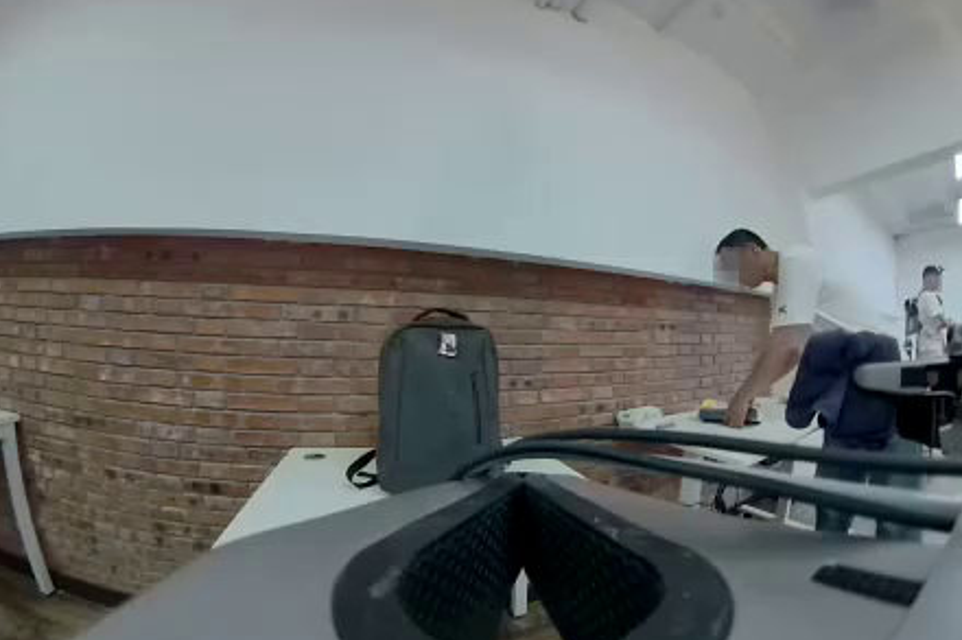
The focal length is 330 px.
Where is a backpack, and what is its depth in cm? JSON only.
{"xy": [438, 394], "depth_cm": 72.2}
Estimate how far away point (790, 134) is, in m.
1.870
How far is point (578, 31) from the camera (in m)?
1.257
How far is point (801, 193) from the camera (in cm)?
184.4
